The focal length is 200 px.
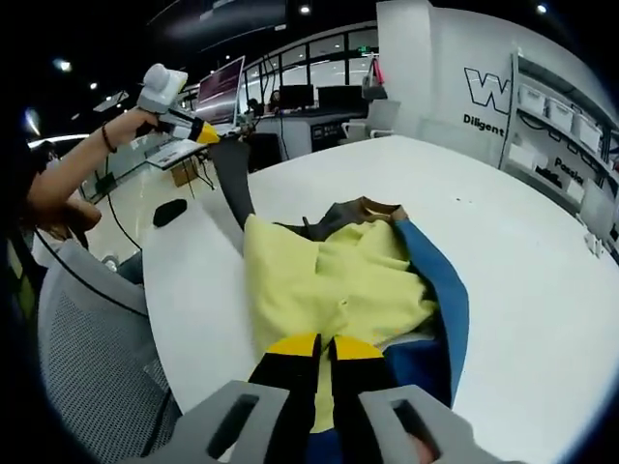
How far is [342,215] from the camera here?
31.0cm

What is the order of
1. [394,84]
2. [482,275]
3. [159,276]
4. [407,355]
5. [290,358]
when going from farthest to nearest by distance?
[394,84] → [159,276] → [482,275] → [407,355] → [290,358]

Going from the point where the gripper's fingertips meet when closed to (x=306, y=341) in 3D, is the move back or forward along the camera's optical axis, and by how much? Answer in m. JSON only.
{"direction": "back", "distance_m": 0.032}

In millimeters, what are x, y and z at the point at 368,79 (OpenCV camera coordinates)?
(569, -1975, 1863)

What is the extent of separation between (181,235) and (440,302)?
0.421 m

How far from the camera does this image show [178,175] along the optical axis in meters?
2.662

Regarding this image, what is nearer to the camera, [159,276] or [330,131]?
[159,276]

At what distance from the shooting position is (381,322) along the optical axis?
159 millimetres

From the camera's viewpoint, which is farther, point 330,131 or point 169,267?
point 330,131

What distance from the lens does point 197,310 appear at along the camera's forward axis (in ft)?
0.670

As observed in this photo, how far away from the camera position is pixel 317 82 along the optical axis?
316.6 centimetres

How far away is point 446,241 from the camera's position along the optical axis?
28.1 cm

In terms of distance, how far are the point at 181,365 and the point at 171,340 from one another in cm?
3.7

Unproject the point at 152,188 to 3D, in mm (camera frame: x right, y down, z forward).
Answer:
(-3170, -1008, 2759)

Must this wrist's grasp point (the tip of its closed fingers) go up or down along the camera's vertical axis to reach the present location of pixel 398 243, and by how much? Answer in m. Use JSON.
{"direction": "up", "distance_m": 0.053}

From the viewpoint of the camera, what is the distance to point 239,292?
0.226m

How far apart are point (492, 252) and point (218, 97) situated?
84.0 centimetres

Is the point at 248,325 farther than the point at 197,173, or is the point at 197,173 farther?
the point at 197,173

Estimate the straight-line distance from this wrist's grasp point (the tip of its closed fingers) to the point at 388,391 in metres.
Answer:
0.075

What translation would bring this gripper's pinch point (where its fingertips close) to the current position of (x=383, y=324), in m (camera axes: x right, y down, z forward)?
(0.041, 0.015, 0.030)

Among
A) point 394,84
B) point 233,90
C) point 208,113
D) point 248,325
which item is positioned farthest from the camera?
point 394,84

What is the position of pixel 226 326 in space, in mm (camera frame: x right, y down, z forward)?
(-102, 92, 191)

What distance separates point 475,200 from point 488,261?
0.741 feet

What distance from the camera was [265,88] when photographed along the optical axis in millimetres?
4109

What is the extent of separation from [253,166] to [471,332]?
2859mm

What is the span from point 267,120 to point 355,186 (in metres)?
2.370

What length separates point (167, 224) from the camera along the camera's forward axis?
0.362 meters
